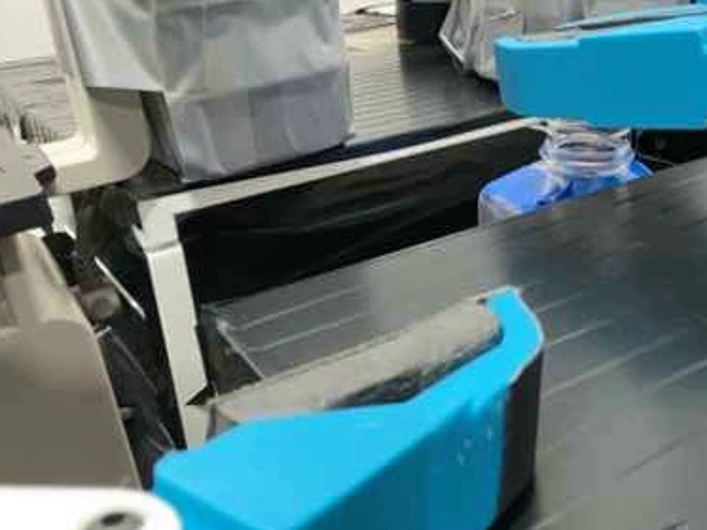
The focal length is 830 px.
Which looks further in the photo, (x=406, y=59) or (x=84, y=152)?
(x=406, y=59)

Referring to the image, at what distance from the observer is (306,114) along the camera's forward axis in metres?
0.365

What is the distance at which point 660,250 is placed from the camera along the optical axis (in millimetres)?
247

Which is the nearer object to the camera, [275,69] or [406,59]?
[275,69]

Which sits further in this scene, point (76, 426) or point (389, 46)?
point (389, 46)

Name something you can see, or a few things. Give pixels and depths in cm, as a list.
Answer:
- bottle [580,159]: 32.8 cm

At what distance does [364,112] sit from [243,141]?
4.38 inches

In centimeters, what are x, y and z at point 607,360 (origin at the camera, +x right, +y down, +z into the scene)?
(6.0, 2.3, 19.4)

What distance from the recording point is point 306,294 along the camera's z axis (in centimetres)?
24.6

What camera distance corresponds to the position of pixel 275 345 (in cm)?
22.0

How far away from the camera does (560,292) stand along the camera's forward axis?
0.228 meters

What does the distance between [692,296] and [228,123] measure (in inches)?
8.07

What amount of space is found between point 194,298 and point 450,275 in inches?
6.64

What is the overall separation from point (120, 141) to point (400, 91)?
199mm

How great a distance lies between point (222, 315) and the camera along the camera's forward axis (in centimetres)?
23.9

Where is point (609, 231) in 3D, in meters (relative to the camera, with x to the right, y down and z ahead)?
(0.083, -0.011, 0.265)

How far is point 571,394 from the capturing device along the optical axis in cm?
18.2

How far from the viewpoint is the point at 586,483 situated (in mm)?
155
